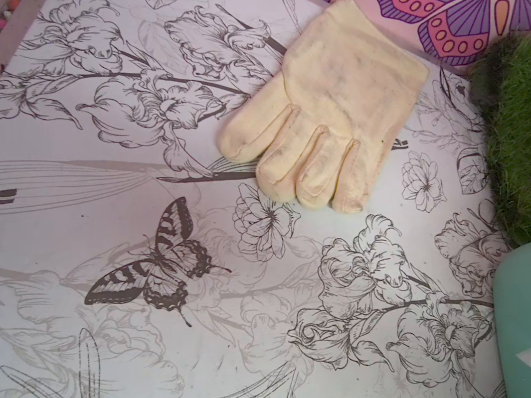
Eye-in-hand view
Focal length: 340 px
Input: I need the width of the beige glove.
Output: The beige glove: about 12.5cm.
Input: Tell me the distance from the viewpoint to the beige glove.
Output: About 31.8cm from the camera.
